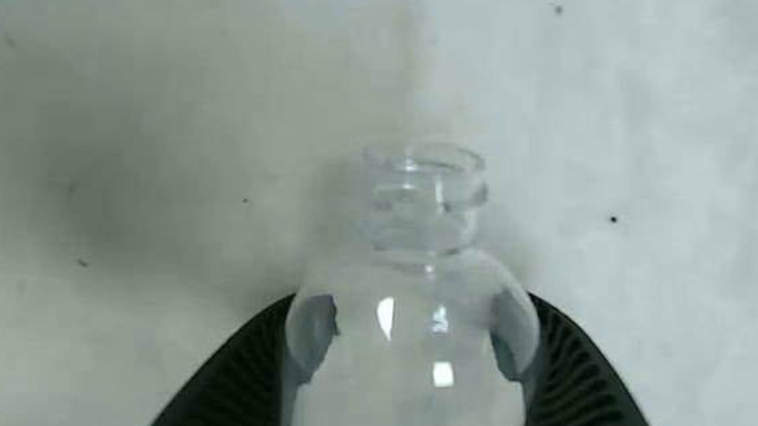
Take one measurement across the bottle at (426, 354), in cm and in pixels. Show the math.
Actual span ≈ 4.6 cm
Edge pixels: (287, 352), (534, 357)
Span in pixels = √((534 - 287)² + (357 - 352)²) = 247 px
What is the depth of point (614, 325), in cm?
12.9
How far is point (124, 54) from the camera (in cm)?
10.9
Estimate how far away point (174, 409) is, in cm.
9.5
